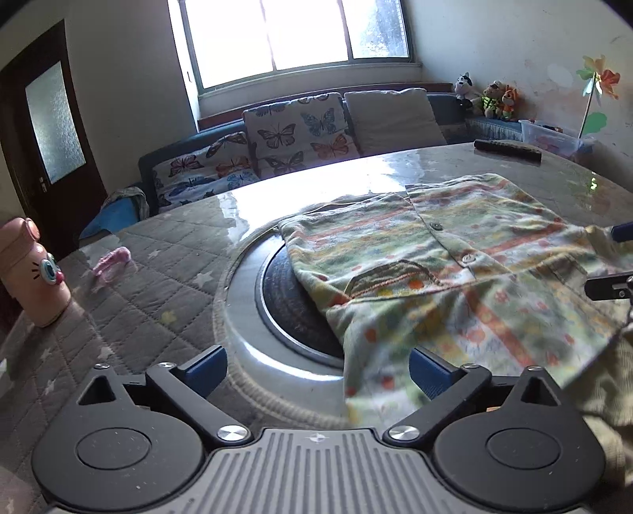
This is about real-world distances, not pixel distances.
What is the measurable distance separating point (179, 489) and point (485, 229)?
332 millimetres

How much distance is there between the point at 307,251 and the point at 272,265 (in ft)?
0.13

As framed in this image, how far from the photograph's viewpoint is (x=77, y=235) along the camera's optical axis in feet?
5.96

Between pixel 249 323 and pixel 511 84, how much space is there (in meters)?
2.23

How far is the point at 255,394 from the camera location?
0.578ft

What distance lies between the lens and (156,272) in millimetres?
331

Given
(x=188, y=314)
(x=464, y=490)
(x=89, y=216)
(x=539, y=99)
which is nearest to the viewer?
(x=464, y=490)

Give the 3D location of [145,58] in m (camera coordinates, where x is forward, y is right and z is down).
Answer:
(1.226, -1.098, -1.393)

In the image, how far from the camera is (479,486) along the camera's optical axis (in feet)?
0.13

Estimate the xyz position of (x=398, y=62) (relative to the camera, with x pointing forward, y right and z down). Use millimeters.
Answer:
(2203, 771, -2084)

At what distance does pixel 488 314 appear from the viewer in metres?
0.17

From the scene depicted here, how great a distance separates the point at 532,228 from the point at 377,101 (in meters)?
1.70

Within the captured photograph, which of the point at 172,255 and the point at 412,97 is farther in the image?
the point at 412,97

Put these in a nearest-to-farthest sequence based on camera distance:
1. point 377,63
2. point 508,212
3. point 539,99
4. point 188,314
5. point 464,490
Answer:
1. point 464,490
2. point 188,314
3. point 508,212
4. point 539,99
5. point 377,63

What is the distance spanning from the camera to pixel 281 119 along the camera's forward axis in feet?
5.01

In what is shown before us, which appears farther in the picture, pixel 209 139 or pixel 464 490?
pixel 209 139

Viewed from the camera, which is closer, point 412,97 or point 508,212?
point 508,212

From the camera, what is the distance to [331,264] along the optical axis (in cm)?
28.0

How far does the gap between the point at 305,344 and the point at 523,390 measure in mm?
158

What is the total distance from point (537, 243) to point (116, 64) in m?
2.23

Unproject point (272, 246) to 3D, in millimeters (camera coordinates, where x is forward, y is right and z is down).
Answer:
(334, -53, -36)

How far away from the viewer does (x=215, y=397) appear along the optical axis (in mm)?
178

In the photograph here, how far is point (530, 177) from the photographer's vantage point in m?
0.39
